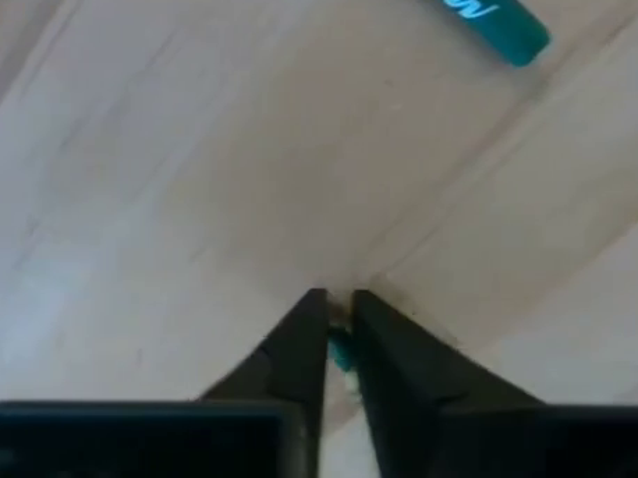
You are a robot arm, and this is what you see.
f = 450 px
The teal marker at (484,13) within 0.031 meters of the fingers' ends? No
